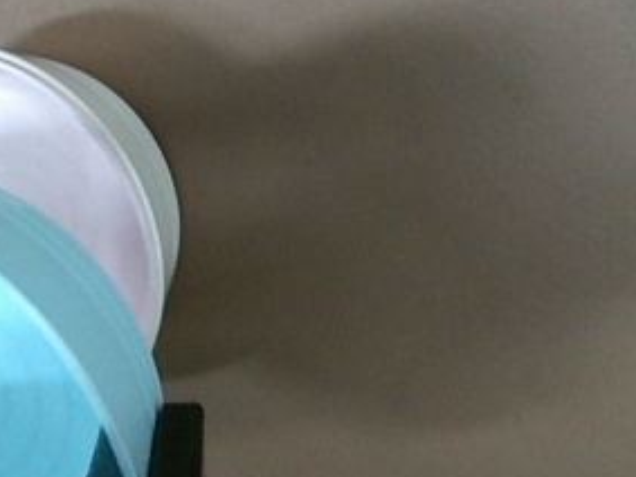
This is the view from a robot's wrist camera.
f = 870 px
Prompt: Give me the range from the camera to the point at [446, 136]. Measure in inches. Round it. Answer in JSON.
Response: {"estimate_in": 10}

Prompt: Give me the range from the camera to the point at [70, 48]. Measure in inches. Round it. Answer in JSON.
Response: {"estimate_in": 10}

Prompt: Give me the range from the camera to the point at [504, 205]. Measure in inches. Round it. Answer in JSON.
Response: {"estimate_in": 10}

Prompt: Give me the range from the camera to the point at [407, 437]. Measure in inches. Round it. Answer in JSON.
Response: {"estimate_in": 11}

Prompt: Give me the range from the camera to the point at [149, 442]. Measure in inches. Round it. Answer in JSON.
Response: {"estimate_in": 6}

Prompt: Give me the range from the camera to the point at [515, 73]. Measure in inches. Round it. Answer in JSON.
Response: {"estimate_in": 9}

